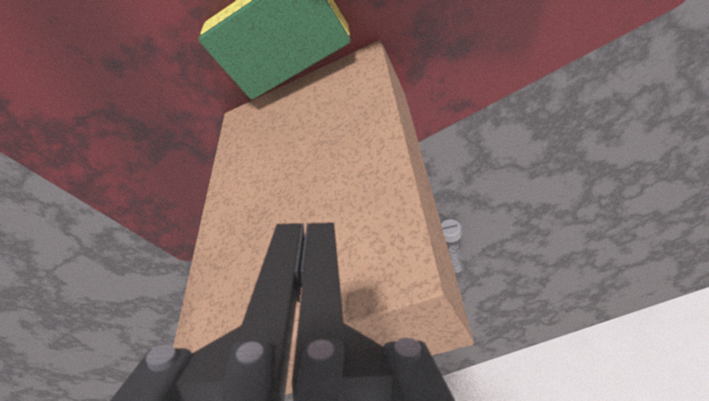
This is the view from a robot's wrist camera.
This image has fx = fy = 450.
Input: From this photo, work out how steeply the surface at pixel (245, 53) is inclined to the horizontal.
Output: 0 degrees
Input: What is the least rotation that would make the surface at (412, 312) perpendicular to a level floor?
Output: 90 degrees
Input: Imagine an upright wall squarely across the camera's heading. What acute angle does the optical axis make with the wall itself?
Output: 46 degrees
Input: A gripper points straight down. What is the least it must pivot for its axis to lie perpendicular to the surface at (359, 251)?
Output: 90 degrees
